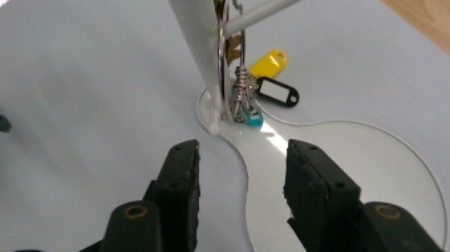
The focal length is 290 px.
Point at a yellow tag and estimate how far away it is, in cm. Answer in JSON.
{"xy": [268, 66], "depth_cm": 29.0}
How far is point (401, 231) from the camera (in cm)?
6.3
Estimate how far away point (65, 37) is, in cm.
34.6
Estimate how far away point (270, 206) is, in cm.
26.0
